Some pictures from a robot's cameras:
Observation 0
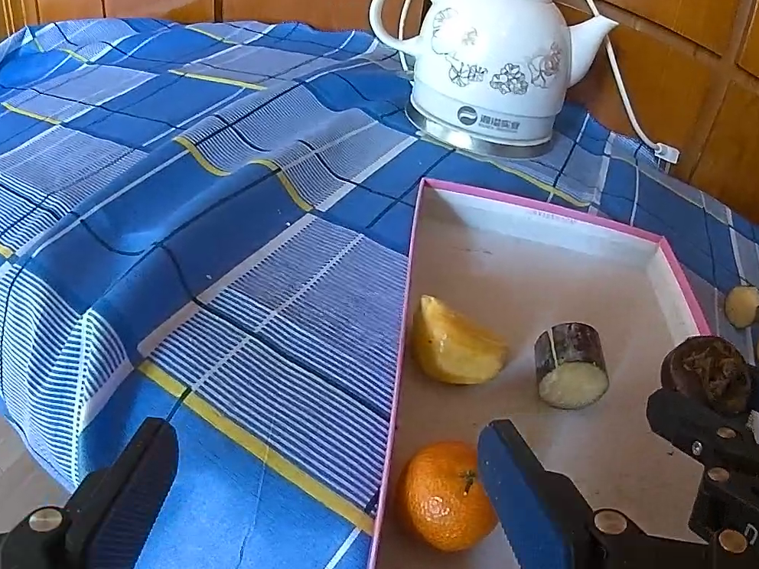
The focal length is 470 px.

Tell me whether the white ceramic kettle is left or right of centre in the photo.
right
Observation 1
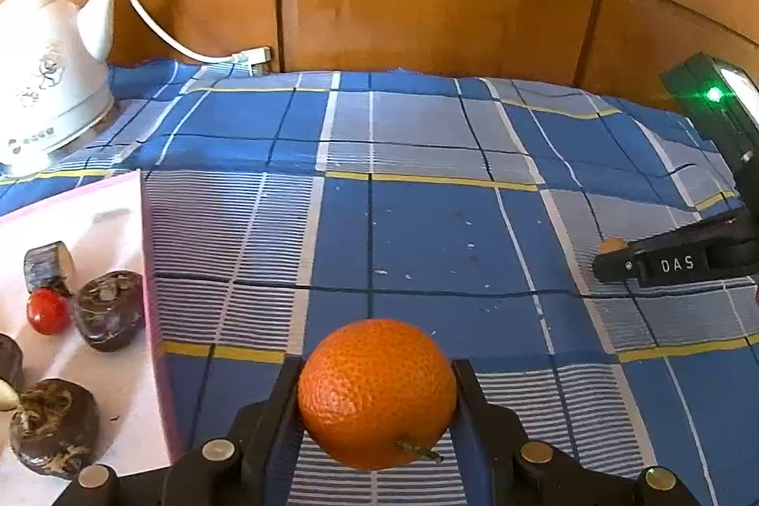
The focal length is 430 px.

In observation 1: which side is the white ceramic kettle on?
left
